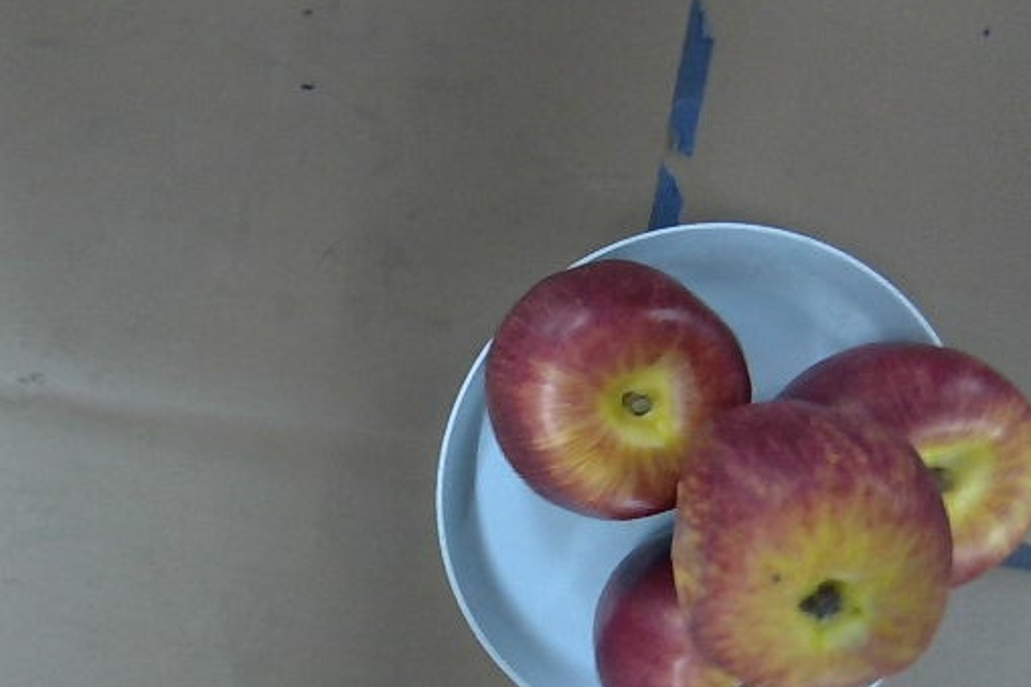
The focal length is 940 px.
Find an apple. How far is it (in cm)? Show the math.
Location: (612, 361)
Opposite edges: (532, 489), (679, 285)
Size in the image = sqrt((679 - 532)^2 + (489 - 285)^2) = 251 px
Actual size: about 7.1 cm
Depth = focal length * actual size / size in the image = 940 * 7.1 / 251 = 26.6 cm
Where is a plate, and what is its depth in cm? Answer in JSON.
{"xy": [531, 564], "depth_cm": 33.4}
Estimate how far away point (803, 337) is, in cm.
32.4
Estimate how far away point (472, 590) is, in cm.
32.6
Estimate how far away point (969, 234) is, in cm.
31.9
